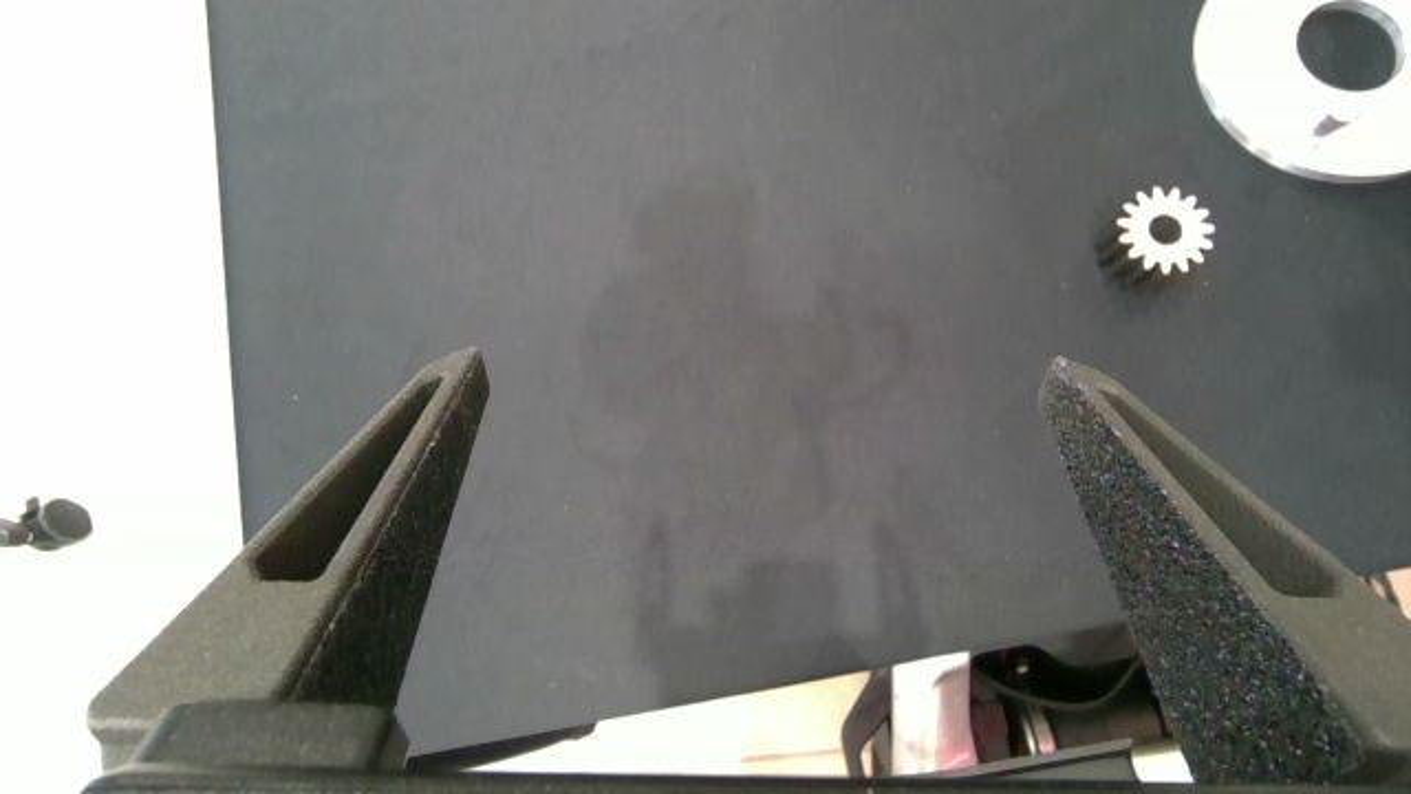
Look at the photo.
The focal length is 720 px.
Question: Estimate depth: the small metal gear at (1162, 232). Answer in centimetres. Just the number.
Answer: 33.9

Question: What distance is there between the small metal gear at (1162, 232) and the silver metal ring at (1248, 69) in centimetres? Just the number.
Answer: 10.6

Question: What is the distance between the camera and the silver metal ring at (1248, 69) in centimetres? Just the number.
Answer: 35.9

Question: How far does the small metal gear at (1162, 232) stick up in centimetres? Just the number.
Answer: 2.7

